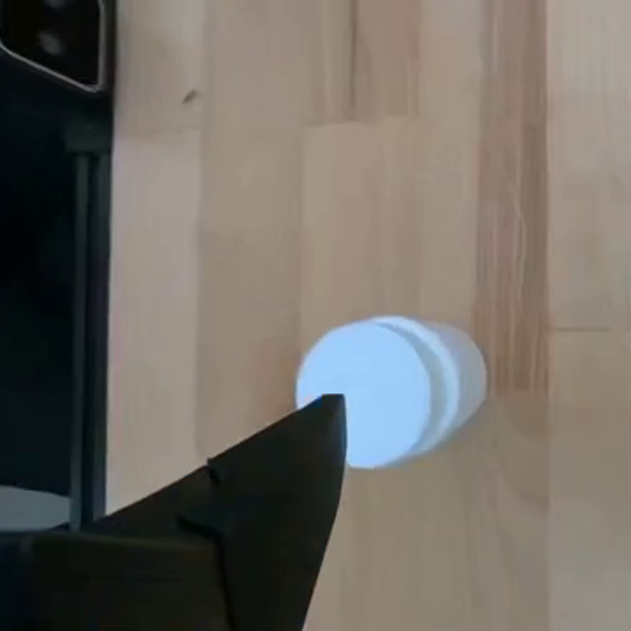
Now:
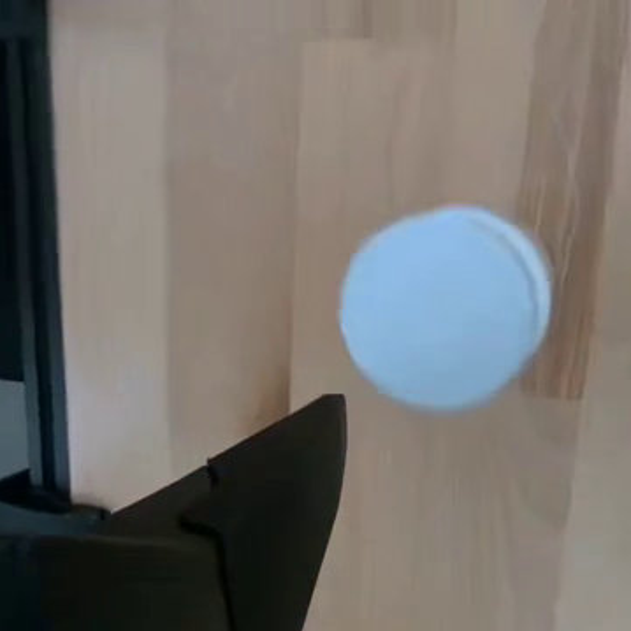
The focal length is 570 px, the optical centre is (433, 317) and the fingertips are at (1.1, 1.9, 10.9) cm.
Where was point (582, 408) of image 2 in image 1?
[550, 398]
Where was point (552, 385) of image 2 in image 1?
[522, 378]
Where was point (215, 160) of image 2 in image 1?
[239, 230]
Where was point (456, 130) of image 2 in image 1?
[424, 183]
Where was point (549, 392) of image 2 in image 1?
[520, 384]
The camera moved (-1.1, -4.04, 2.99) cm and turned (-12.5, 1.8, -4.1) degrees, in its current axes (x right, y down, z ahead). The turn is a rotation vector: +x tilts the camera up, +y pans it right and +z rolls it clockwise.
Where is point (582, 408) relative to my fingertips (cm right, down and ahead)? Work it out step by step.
In image 1: (550, 398)
Lens distortion: small
With the camera's turn undone = (550, 398) rotated by (12.5, -1.8, 4.1) degrees = (529, 280)
Parallax in y = 280 - 408 = -128 px
Pixels from centre = 280 - 317 = -37 px
Depth = (focal length * move down - pixels from centre * move ahead) / parallax = (570 * (-4.04) - (-37) * 2.99) / (-128) = (-2302.8 - (-110.63)) / (-128) = -2192.17 / (-128) = 17.1 cm
Right of the camera = (x - centre x) * depth / focal length = (582 - 433) * 17.1 / 570 = 4.5 cm
Down from the camera = (y - centre y) * depth / focal length = (408 - 317) * 17.1 / 570 = 2.7 cm
Offset = (right, down, depth) - fingertips = (4.5, 2.7, 17.1) - (1.1, 1.9, 10.9) = (3.4, 0.8, 6.2) cm
Between the fingers? no
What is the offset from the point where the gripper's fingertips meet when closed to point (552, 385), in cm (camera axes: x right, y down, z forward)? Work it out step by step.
In image 1: (522, 378)
Lens distortion: small
With the camera's turn undone = (522, 378) rotated by (12.5, -1.8, 4.1) degrees = (504, 259)
Parallax in y = 259 - 385 = -126 px
Pixels from centre = 259 - 317 = -58 px
Depth = (focal length * move down - pixels from centre * move ahead) / parallax = (570 * (-4.04) - (-58) * 2.99) / (-126) = (-2302.8 - (-173.42)) / (-126) = -2129.38 / (-126) = 16.9 cm
Right of the camera = (x - centre x) * depth / focal length = (552 - 433) * 16.9 / 570 = 3.5 cm
Down from the camera = (y - centre y) * depth / focal length = (385 - 317) * 16.9 / 570 = 2.0 cm
Offset = (right, down, depth) - fingertips = (3.5, 2.0, 16.9) - (1.1, 1.9, 10.9) = (2.4, 0.1, 6.0) cm
Between the fingers? no
